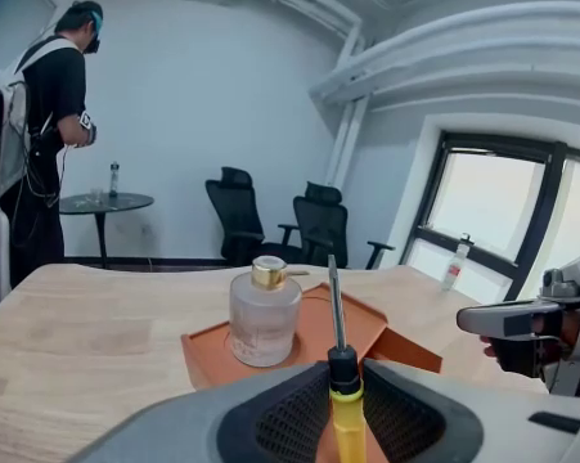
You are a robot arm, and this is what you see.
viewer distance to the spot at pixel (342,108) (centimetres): 203
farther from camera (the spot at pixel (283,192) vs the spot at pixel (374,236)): spot at pixel (283,192)
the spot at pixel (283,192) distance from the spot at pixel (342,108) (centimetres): 117
